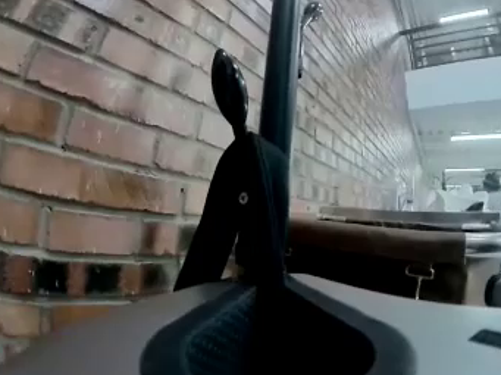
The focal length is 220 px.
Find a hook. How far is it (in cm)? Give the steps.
Position in the image: (228, 81)
Edges: (219, 48), (241, 135)
Size in the image = sqrt((241 - 219)**2 + (135 - 48)**2) = 90 px
Physical size ~ 4.7 cm
Distance from the camera = focal length * physical size / size in the image = 220 * 4.7 / 90 = 11.5 cm
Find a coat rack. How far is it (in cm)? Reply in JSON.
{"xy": [282, 31], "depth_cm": 15.8}
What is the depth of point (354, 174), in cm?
94.4
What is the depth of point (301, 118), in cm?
61.7
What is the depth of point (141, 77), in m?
0.29
